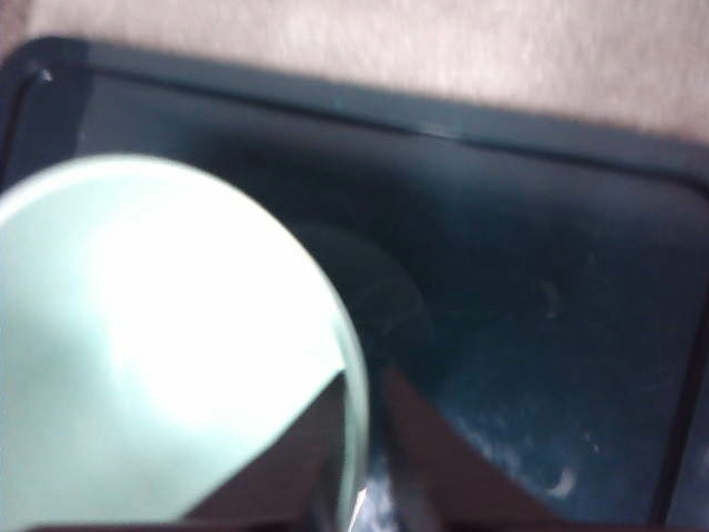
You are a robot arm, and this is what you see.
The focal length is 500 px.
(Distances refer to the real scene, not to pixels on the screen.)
Let me check the distance from pixel 601,110 to pixel 29,401. Tell me briefly.
=> Around 7.2 in, point to point.
camera to pixel 350,446 distance pls
Answer in a sentence.
=> It's about 4.1 in away.
Is distance camera to pixel 188,462 smaller than 3 in? True or false?
=> False
Give me the range from the camera to pixel 29,401. Answer in a sentence.
=> The camera is 5.7 in from pixel 29,401.
Distance of pixel 105,461 from camera < 10 in? True or false?
=> True
Looking at this photo, what's the depth of pixel 601,110? Tell me briefly.
=> About 5.7 in.
How far does the camera sit from pixel 662,481? Tell me briefly.
=> 5.3 in from the camera.
